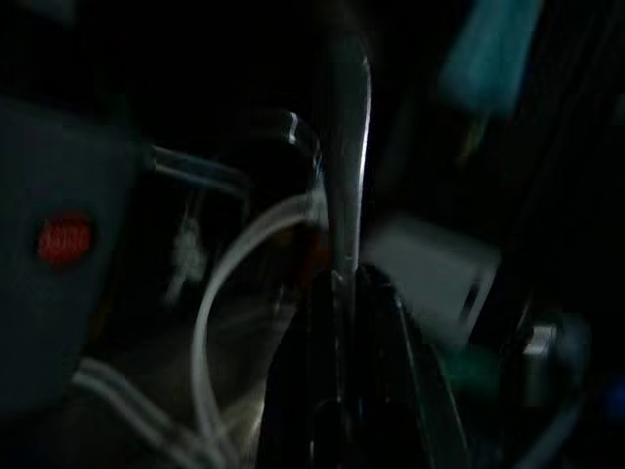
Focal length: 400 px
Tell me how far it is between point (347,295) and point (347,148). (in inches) approximately 1.5 in
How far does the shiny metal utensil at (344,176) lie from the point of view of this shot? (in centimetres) approximately 10.0 cm
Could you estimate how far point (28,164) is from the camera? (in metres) approximately 0.258 m
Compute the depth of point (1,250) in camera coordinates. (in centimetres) approximately 26.7 cm
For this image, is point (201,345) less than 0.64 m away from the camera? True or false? true
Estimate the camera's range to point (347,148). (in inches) approximately 4.0 in
